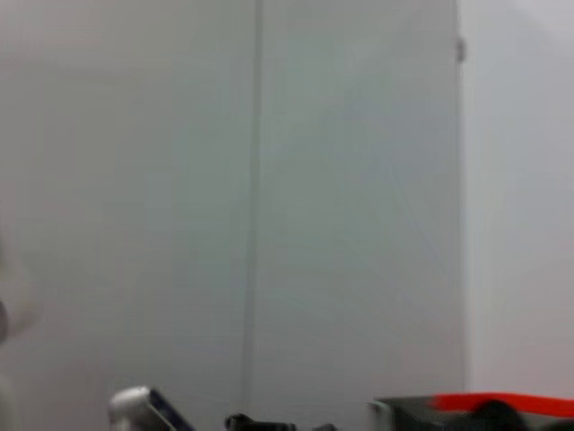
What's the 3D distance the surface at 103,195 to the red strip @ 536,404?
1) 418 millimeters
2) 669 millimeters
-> 2)
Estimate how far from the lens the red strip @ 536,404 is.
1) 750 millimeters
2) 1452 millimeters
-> 1)
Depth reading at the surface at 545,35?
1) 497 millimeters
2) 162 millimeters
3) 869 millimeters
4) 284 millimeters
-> 3)
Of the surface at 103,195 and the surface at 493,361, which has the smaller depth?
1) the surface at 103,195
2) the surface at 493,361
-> 1)
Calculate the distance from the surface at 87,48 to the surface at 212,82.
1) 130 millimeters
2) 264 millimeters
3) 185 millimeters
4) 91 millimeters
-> 3)
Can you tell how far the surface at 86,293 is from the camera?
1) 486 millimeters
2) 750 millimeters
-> 2)
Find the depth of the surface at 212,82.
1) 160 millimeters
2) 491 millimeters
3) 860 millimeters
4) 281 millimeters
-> 3)
